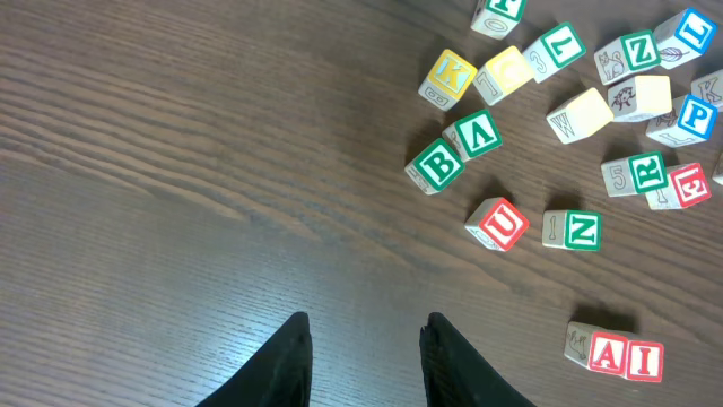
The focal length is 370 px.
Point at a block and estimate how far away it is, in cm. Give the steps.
Pixel: (450, 77)
Edge pixels: (430, 70), (463, 92)
Size in pixels = √((463 - 430)² + (92 - 70)²) = 40 px
Actual size ≈ 3.0 cm
Distance from the camera = focal length · actual size / size in pixels = 370 · 3.0 / 40 = 27.8 cm
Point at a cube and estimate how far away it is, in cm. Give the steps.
Pixel: (628, 55)
Edge pixels: (619, 37), (633, 73)
Size in pixels = √((633 - 619)² + (73 - 37)²) = 39 px
Actual size ≈ 3.1 cm
Distance from the camera = focal length · actual size / size in pixels = 370 · 3.1 / 39 = 29.4 cm
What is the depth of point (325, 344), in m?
0.287
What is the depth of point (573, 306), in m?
0.307
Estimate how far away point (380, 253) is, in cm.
29.5
